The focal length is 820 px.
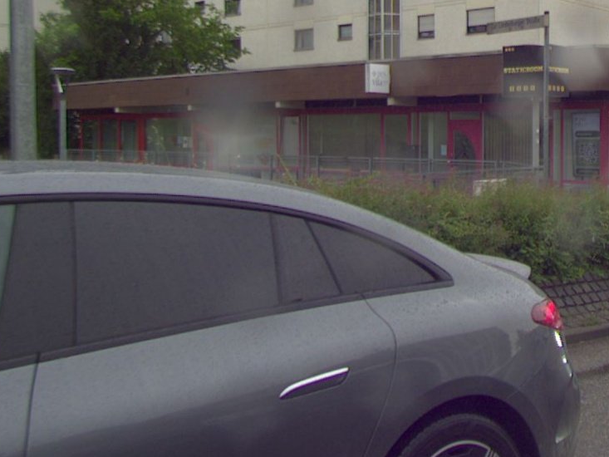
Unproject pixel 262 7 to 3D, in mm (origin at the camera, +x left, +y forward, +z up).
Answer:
(2657, 53804, 13765)

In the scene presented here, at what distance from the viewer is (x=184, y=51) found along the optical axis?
4575 cm

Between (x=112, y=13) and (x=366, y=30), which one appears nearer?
(x=112, y=13)

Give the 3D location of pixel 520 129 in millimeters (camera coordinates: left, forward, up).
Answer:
(-6078, 22526, 2668)

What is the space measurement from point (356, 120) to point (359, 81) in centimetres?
236

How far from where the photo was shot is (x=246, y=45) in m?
55.2

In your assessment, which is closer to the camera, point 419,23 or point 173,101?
point 173,101

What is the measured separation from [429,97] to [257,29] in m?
31.7

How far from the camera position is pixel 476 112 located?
27.0m

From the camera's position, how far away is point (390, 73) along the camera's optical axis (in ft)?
78.9

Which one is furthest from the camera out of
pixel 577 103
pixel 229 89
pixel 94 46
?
pixel 94 46

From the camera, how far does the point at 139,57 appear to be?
138 ft

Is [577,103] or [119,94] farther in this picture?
[119,94]

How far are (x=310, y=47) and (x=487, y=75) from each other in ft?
99.3

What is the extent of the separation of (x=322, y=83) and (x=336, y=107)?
58.8 inches

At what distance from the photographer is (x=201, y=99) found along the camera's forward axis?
31.2 m

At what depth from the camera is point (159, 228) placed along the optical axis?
236cm

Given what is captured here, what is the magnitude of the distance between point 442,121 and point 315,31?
26103 mm

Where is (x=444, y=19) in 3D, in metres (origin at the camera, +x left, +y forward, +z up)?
(-7.43, 42.75, 10.71)

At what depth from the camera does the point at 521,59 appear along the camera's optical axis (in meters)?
16.0

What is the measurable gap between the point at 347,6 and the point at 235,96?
20.6 m

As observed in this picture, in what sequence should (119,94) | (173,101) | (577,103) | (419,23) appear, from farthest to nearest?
(419,23) → (119,94) → (173,101) → (577,103)

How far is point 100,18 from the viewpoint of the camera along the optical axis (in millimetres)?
39830
